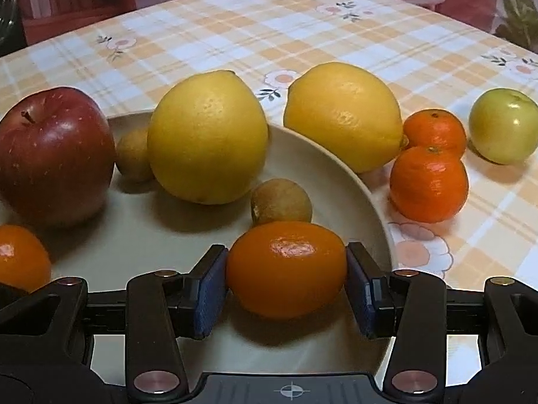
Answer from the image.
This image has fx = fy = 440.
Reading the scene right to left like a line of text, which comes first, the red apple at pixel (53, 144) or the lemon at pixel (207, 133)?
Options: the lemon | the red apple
the lemon

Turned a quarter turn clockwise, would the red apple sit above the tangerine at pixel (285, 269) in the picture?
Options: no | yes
yes

